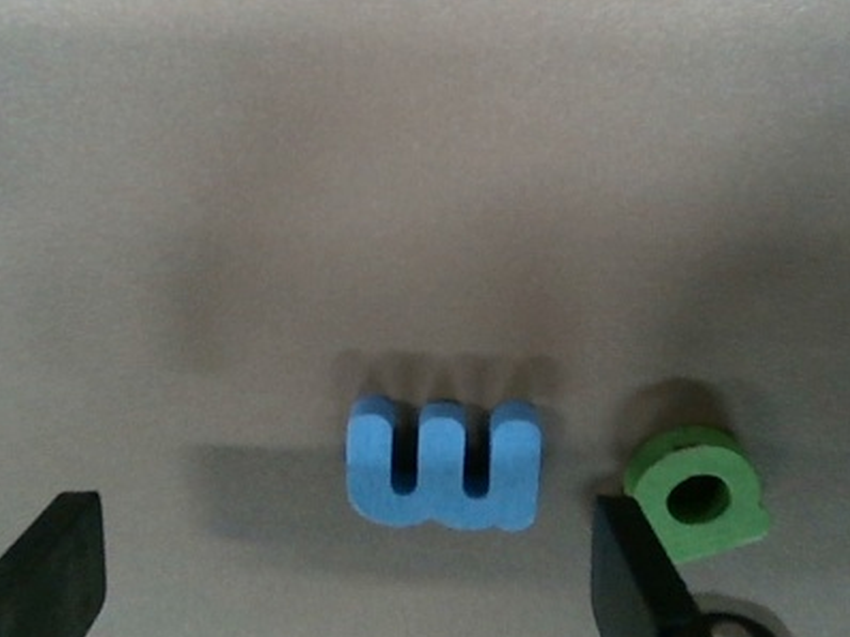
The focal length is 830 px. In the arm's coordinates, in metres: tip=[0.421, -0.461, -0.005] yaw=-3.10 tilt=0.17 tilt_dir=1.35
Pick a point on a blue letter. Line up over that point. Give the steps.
Blue letter: at (443, 460)
Where the gripper would land: (350, 527)
Gap right in the picture ≈ 0.019 m
Gap up in the picture ≈ 0.020 m
Picture right, in the arm's axes = (cos(yaw), sin(yaw)) = (cos(-3.10), sin(-3.10)) = (-0.999, -0.042)
Picture up, in the arm's axes = (-sin(yaw), cos(yaw)) = (0.042, -0.999)
Move = gap right * picture right + gap up * picture up = 0.019 * (-0.999, -0.042) + 0.020 * (0.042, -0.999) = (-0.018, -0.021) m
Goal = tip + move = (0.421, -0.461) + (-0.018, -0.021) = (0.403, -0.482) m
Distance to move = sqrt((-0.018)^2 + (-0.021)^2) = 0.028 m
Lined up before the move (within 0.02 m)? 0.028 >= 0.02, so no
